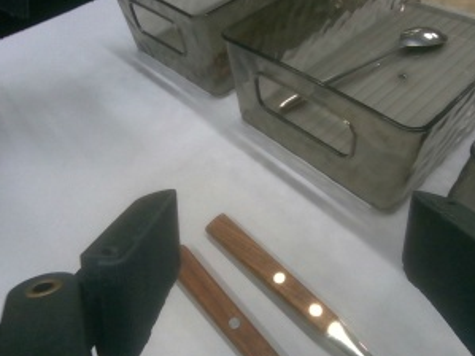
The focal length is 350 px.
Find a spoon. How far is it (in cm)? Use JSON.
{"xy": [418, 37], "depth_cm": 32.9}
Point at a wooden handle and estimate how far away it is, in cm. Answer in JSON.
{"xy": [196, 278], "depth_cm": 20.2}
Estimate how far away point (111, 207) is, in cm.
25.3
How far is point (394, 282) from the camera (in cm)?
19.8
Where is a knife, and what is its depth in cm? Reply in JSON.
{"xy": [231, 237], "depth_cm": 21.6}
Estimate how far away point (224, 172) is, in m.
0.262
